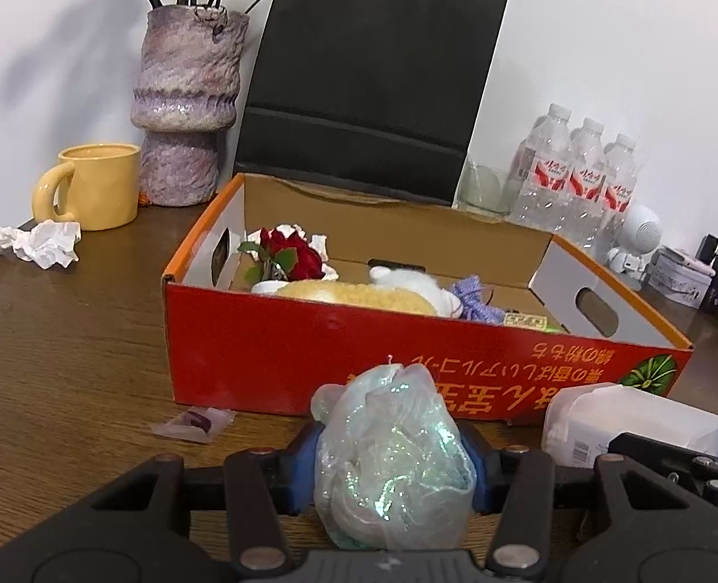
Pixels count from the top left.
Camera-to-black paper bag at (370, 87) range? 17.2 inches
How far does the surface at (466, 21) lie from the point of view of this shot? 15.8 inches
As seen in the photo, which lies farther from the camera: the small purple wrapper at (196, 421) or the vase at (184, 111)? the vase
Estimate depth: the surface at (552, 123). 20.8 inches
